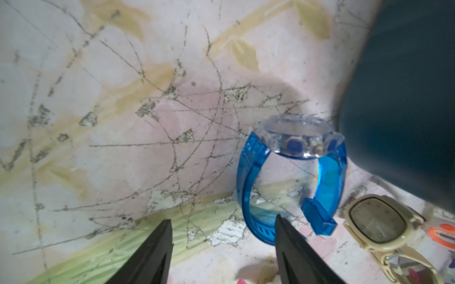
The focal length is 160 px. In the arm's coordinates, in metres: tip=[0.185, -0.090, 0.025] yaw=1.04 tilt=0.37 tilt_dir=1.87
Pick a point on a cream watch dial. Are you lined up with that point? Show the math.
Cream watch dial: pixel (376, 222)
Spot straight below the gripper: (218, 211)
Gap right in the picture ≈ 0.117 m
Gap up in the picture ≈ -0.016 m
Picture right, in the arm's axes = (cos(yaw), sin(yaw)) = (cos(1.04), sin(1.04)) = (0.506, 0.862)
Picture up, in the arm's axes = (-sin(yaw), cos(yaw)) = (-0.862, 0.506)
Move = gap right × picture right + gap up × picture up = 0.117 × (0.506, 0.862) + (-0.016) × (-0.862, 0.506) = (0.073, 0.093) m
New position = tip + move = (0.185, -0.090) + (0.073, 0.093) = (0.258, 0.003) m
Distance to move = √(0.073² + 0.093²) = 0.118 m
Lined up (within 0.02 m)? 0.118 ≥ 0.02, so no
